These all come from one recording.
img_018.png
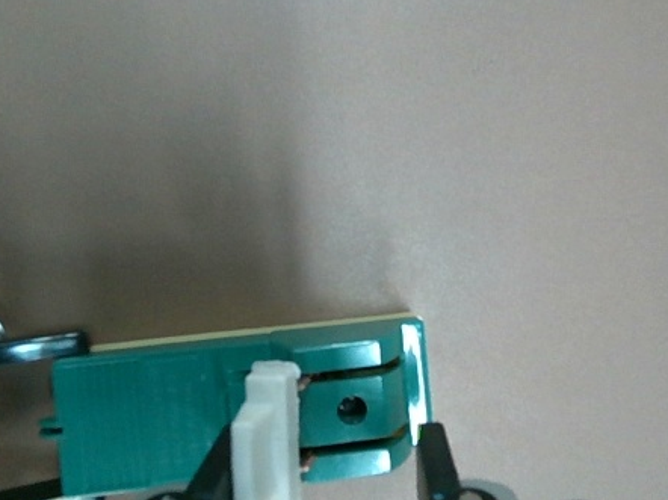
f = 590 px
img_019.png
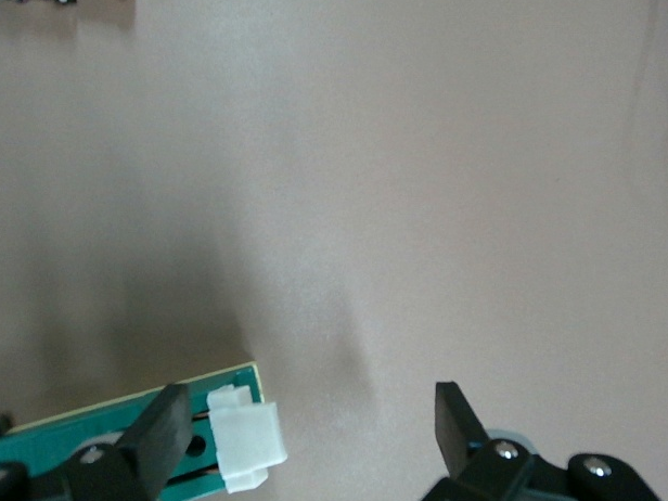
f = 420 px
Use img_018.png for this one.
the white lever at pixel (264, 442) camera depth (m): 0.15
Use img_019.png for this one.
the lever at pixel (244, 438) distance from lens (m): 0.16
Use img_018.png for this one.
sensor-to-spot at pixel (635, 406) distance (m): 0.23
